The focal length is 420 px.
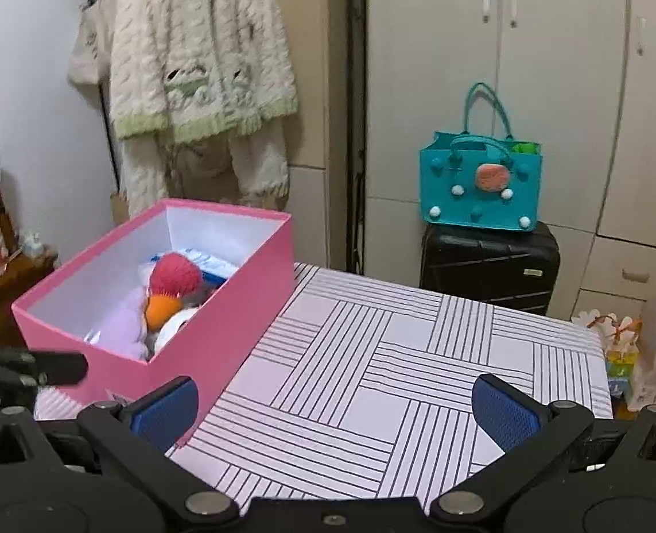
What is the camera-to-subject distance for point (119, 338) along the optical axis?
47.3 cm

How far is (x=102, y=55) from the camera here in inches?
43.20

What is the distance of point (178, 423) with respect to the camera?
0.114m

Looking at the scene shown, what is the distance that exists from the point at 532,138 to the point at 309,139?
2.304ft

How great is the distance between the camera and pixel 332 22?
3.862 ft

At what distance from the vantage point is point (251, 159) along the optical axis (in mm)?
1344

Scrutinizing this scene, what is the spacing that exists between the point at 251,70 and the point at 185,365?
3.415ft

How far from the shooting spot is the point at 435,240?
3.365 ft

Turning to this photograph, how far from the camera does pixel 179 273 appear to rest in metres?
0.471

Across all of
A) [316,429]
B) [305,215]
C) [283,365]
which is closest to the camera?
[316,429]

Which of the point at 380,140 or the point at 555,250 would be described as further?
the point at 380,140

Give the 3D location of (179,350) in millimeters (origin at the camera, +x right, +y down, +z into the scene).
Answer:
(-121, 68, 331)

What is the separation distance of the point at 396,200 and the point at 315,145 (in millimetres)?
341

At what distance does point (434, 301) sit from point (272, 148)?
0.961 meters

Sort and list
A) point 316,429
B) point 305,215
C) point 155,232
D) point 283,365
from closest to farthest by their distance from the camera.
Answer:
point 316,429 → point 283,365 → point 155,232 → point 305,215

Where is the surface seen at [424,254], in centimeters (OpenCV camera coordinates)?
(24.2, -3.2, 105.5)

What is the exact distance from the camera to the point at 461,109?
105.0cm

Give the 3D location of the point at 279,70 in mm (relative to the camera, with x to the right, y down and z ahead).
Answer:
(-141, -564, 1139)

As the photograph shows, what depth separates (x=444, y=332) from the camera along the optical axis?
19.66 inches

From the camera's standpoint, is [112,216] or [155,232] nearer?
[155,232]

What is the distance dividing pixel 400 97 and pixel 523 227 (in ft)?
1.549

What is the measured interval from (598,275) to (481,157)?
1.886 feet

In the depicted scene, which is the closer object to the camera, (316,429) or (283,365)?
(316,429)
